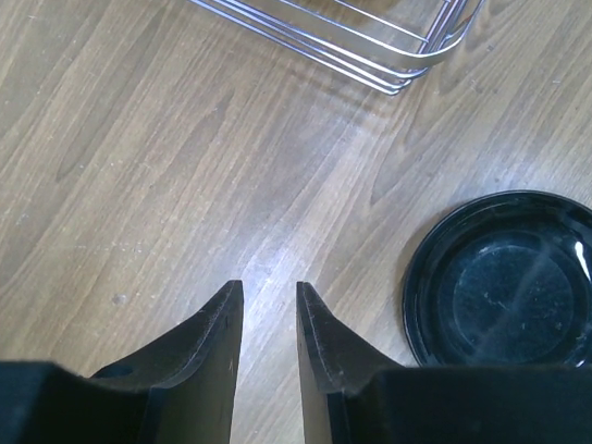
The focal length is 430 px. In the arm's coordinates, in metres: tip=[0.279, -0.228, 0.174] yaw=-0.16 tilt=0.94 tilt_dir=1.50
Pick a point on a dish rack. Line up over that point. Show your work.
Dish rack: at (382, 31)
Going straight down, the gripper lands at: (304, 277)
Gap right in the image ≈ 0.057 m
Gap up in the image ≈ 0.174 m
Image right, in the arm's axes = (cos(yaw), sin(yaw)) = (cos(-0.16), sin(-0.16)) = (0.987, -0.159)
Image up, in the arm's axes = (-sin(yaw), cos(yaw)) = (0.159, 0.987)
Move = gap right × image right + gap up × image up = 0.057 × (0.987, -0.159) + 0.174 × (0.159, 0.987) = (0.084, 0.163) m
New position = tip + move = (0.279, -0.228) + (0.084, 0.163) = (0.363, -0.065) m
Distance to move = √(0.084² + 0.163²) = 0.183 m
Lined up to begin with (within 0.02 m)? 0.183 ≥ 0.02, so no
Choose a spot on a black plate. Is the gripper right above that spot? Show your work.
Black plate: at (519, 279)
Going straight down, the gripper lands at: (304, 277)
Gap right in the image ≈ 0.145 m
Gap up in the image ≈ -0.001 m
Image right, in the arm's axes = (cos(yaw), sin(yaw)) = (cos(-0.16), sin(-0.16)) = (0.987, -0.159)
Image up, in the arm's axes = (-sin(yaw), cos(yaw)) = (0.159, 0.987)
Move = gap right × image right + gap up × image up = 0.145 × (0.987, -0.159) + (-0.001) × (0.159, 0.987) = (0.143, -0.024) m
New position = tip + move = (0.279, -0.228) + (0.143, -0.024) = (0.422, -0.252) m
Distance to move = √(0.143² + (-0.024)²) = 0.145 m
Lined up (within 0.02 m)? 0.145 ≥ 0.02, so no
